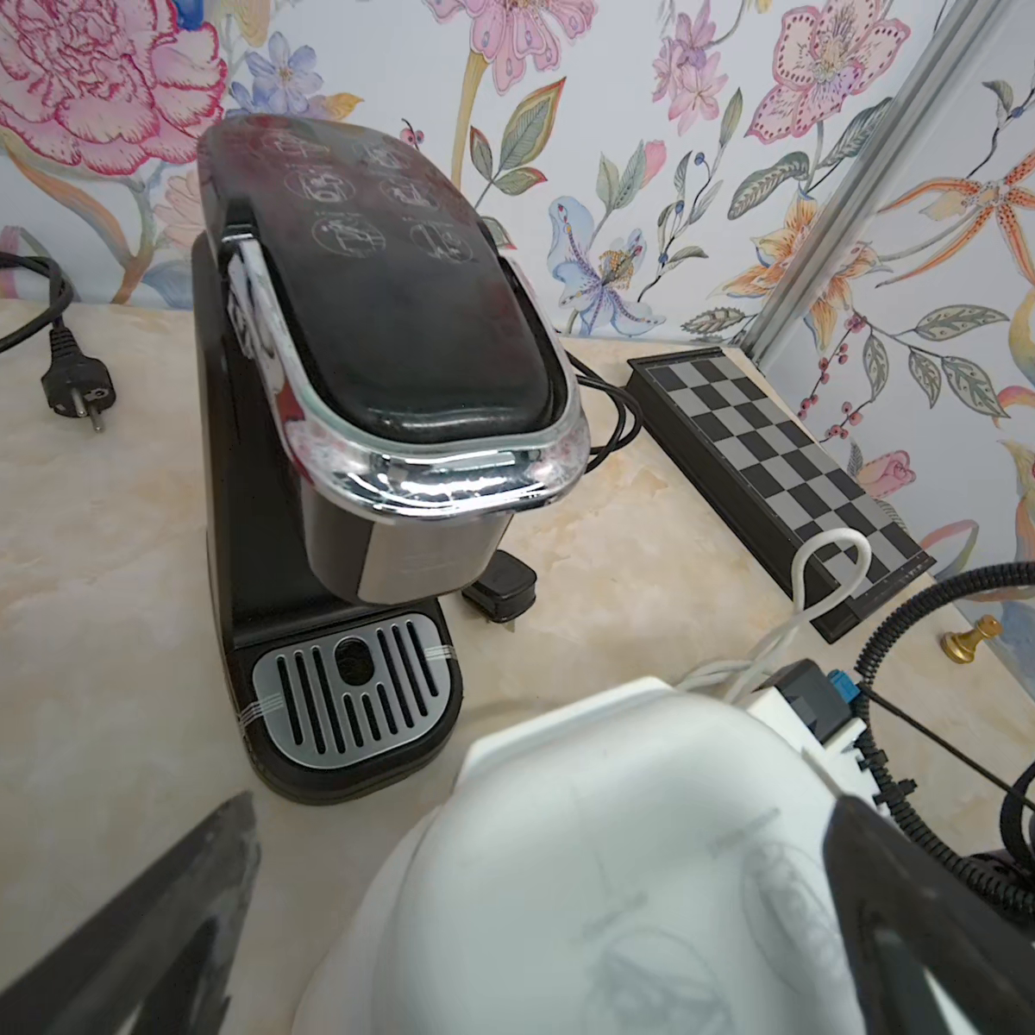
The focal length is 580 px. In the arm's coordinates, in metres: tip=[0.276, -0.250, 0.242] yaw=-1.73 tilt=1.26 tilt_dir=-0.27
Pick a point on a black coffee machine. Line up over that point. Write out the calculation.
Black coffee machine: pixel (386, 358)
Spot straight below the gripper: (367, 1006)
Offset right in the picture ≈ -0.046 m, ignoring height (the point only appears right of the landing spot because of the viewpoint)
Offset up in the picture ≈ 0.109 m
Picture right, in the arm's axes = (cos(yaw), sin(yaw)) = (cos(-1.73), sin(-1.73)) = (-0.159, -0.987)
Picture up, in the arm's axes = (-sin(yaw), cos(yaw)) = (0.987, -0.159)
Move = offset right × picture right + offset up × picture up = -0.046 × (-0.159, -0.987) + 0.109 × (0.987, -0.159) = (0.115, 0.028) m
Target = tip + move = (0.276, -0.250) + (0.115, 0.028) = (0.391, -0.222) m
Distance to move = √(0.115² + 0.028²) = 0.118 m
Already lined up (within 0.02 m)? 0.118 ≥ 0.02, so no
